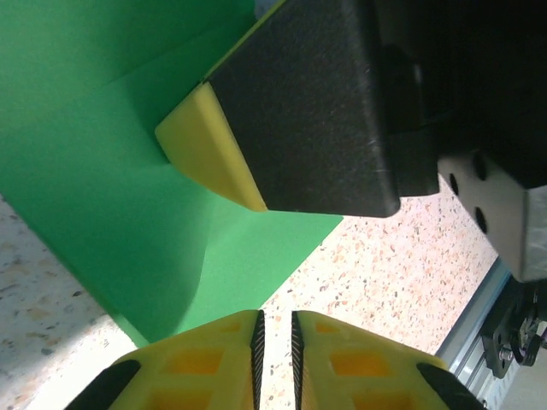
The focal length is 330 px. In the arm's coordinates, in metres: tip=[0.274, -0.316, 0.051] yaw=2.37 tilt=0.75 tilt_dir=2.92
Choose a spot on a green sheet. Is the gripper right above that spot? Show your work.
Green sheet: at (172, 256)
Spot straight below the gripper: (212, 287)
Gap right in the picture ≈ -0.015 m
Gap up in the picture ≈ 0.014 m
Picture right, in the arm's axes = (cos(yaw), sin(yaw)) = (cos(2.37), sin(2.37)) = (-0.717, 0.697)
Picture up, in the arm's axes = (-sin(yaw), cos(yaw)) = (-0.697, -0.717)
Move = gap right × picture right + gap up × picture up = -0.015 × (-0.717, 0.697) + 0.014 × (-0.697, -0.717) = (0.001, -0.020) m
New position = tip + move = (0.274, -0.316) + (0.001, -0.020) = (0.275, -0.336) m
Distance to move = √(0.001² + (-0.020)²) = 0.02002 m
Lined up (within 0.02 m)? 0.02002 ≥ 0.02, so no
